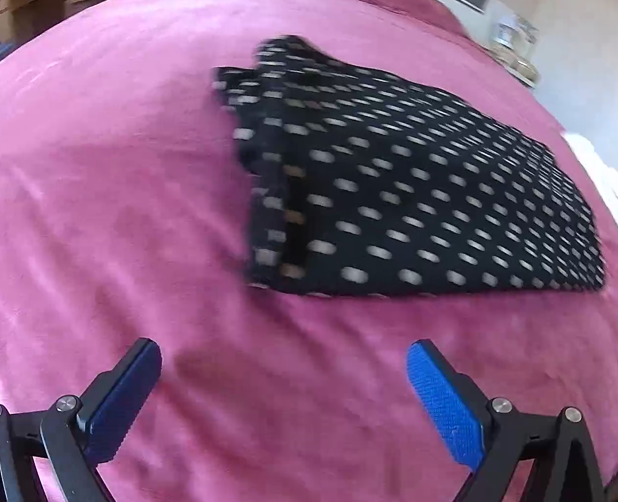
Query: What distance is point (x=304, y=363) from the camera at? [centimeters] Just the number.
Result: 12.0
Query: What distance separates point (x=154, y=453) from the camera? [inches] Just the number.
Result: 3.3
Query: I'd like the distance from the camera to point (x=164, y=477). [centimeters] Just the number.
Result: 7.9
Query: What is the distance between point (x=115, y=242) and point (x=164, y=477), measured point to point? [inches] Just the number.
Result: 4.4
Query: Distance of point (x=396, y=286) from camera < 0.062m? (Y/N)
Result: N
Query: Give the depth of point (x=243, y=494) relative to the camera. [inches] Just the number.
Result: 3.3
